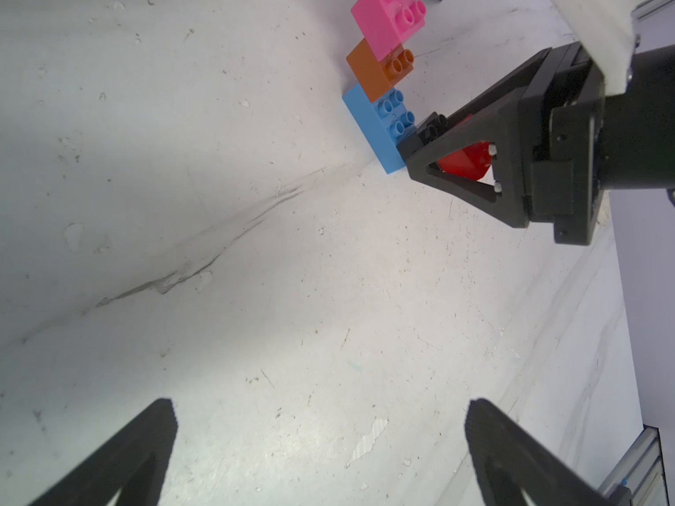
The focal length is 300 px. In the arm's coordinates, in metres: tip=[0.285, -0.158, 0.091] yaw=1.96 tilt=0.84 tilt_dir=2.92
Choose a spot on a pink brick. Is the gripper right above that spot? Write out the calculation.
Pink brick: pixel (389, 14)
Going straight down, the gripper lands at: (249, 374)
Offset right in the picture ≈ 0.051 m
Offset up in the picture ≈ 0.183 m
Picture right, in the arm's axes = (cos(yaw), sin(yaw)) = (cos(1.96), sin(1.96)) = (-0.379, 0.925)
Picture up, in the arm's axes = (-sin(yaw), cos(yaw)) = (-0.925, -0.379)
Move = offset right × picture right + offset up × picture up = 0.051 × (-0.379, 0.925) + 0.183 × (-0.925, -0.379) = (-0.189, -0.022) m
New position = tip + move = (0.285, -0.158) + (-0.189, -0.022) = (0.096, -0.180) m
Length of the move = √((-0.189)² + (-0.022)²) = 0.190 m
Lined up (within 0.02 m)? 0.190 ≥ 0.02, so no
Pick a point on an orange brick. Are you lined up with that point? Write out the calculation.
Orange brick: pixel (380, 74)
Going straight down, the gripper lands at: (249, 374)
Offset right in the picture ≈ 0.065 m
Offset up in the picture ≈ 0.168 m
Picture right, in the arm's axes = (cos(yaw), sin(yaw)) = (cos(1.96), sin(1.96)) = (-0.379, 0.925)
Picture up, in the arm's axes = (-sin(yaw), cos(yaw)) = (-0.925, -0.379)
Move = offset right × picture right + offset up × picture up = 0.065 × (-0.379, 0.925) + 0.168 × (-0.925, -0.379) = (-0.180, -0.004) m
New position = tip + move = (0.285, -0.158) + (-0.180, -0.004) = (0.105, -0.162) m
Length of the move = √((-0.180)² + (-0.004)²) = 0.180 m
Lined up (within 0.02 m)? 0.180 ≥ 0.02, so no
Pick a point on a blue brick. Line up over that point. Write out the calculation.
Blue brick: pixel (383, 118)
Going straight down, the gripper lands at: (249, 374)
Offset right in the picture ≈ 0.080 m
Offset up in the picture ≈ 0.153 m
Picture right, in the arm's axes = (cos(yaw), sin(yaw)) = (cos(1.96), sin(1.96)) = (-0.379, 0.925)
Picture up, in the arm's axes = (-sin(yaw), cos(yaw)) = (-0.925, -0.379)
Move = offset right × picture right + offset up × picture up = 0.080 × (-0.379, 0.925) + 0.153 × (-0.925, -0.379) = (-0.172, 0.016) m
New position = tip + move = (0.285, -0.158) + (-0.172, 0.016) = (0.113, -0.142) m
Length of the move = √((-0.172)² + 0.016²) = 0.173 m
Lined up before moving (within 0.02 m)? 0.173 ≥ 0.02, so no
